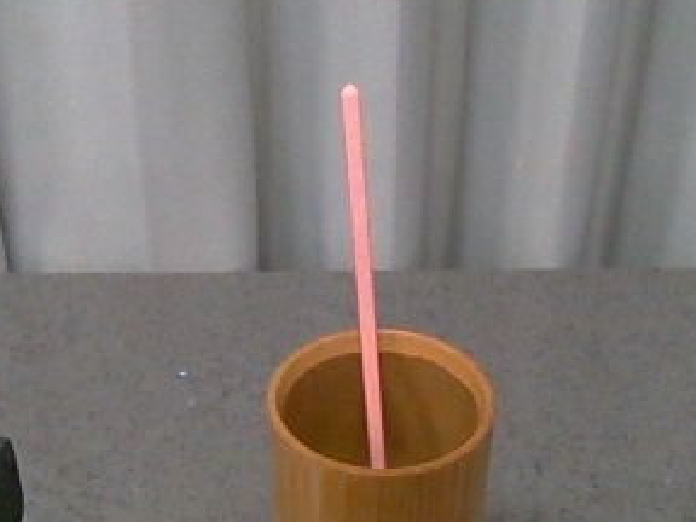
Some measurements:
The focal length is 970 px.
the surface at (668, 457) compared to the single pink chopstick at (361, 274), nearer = the single pink chopstick at (361, 274)
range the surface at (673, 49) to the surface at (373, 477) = 44.4 centimeters
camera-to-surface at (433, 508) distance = 33.4 centimeters
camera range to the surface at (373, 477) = 32.0 centimeters
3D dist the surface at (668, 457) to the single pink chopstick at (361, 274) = 23.9 centimeters
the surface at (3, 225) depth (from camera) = 66.8 centimeters
